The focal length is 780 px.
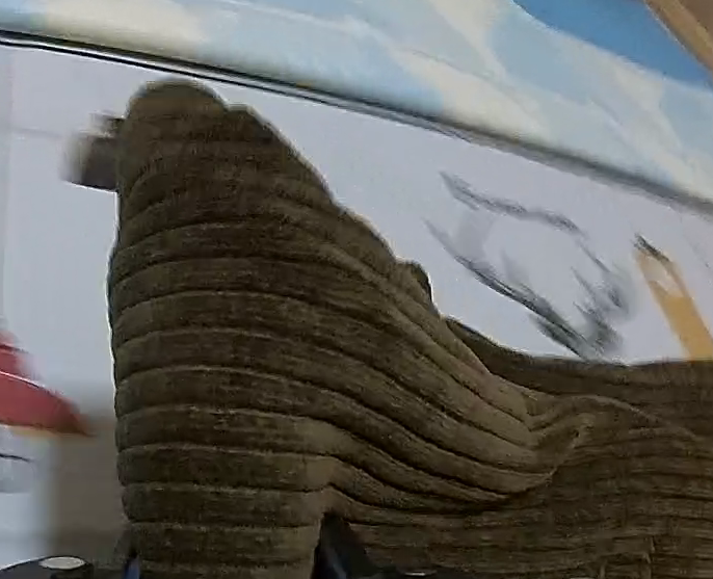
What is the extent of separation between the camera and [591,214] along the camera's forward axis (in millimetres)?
582

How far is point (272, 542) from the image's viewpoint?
12.2 centimetres

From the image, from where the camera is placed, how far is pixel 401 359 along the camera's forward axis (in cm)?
14.0

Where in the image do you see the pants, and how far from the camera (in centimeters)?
(313, 376), 13.2 centimeters

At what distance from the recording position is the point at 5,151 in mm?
341

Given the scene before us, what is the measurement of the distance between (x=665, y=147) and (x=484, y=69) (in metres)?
0.250

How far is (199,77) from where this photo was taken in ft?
1.500

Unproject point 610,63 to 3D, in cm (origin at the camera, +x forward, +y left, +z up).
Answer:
(85.9, -30.6, 26.6)

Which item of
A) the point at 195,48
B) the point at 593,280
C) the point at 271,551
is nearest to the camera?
the point at 271,551

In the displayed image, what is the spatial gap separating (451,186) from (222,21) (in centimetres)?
18.8

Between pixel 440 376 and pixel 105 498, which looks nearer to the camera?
pixel 440 376

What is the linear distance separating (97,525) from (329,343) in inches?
6.42

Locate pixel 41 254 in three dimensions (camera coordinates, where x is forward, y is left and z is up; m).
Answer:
(0.314, 0.135, 0.016)

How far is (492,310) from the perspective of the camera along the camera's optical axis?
0.443 meters

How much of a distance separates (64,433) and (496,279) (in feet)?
0.919

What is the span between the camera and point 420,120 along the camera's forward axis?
54.5cm

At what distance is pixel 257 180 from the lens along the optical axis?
129mm

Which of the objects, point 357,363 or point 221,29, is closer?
point 357,363
